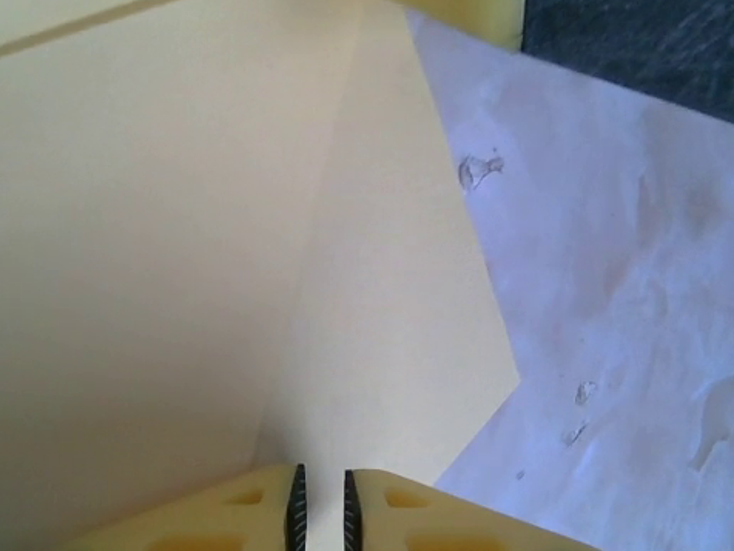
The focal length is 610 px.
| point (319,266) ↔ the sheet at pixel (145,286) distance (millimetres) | 29 |
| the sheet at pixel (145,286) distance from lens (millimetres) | 77 |
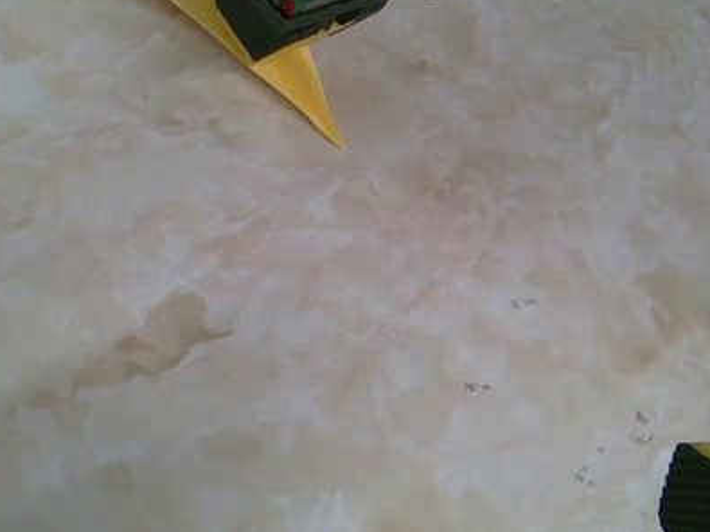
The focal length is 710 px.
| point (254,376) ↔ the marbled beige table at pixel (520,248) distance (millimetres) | 152 |
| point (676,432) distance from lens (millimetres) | 327 |
